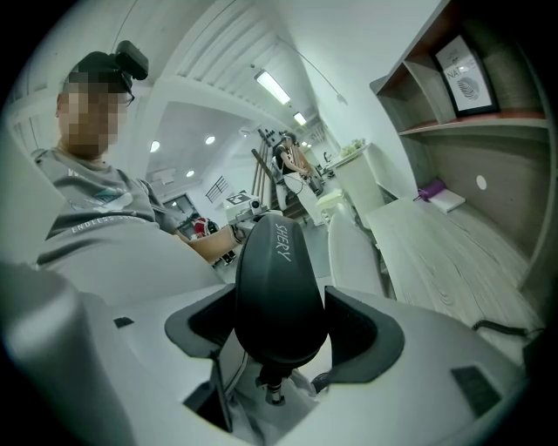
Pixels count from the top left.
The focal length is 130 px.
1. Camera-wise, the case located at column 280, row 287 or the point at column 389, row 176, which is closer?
The case located at column 280, row 287
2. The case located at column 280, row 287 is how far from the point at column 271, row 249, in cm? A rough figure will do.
3 centimeters
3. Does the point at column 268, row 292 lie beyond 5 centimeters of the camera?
Yes
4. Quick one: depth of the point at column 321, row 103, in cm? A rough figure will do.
204 centimeters
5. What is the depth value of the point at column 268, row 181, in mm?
4393 millimeters
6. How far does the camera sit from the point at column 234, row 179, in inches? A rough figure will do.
133 inches
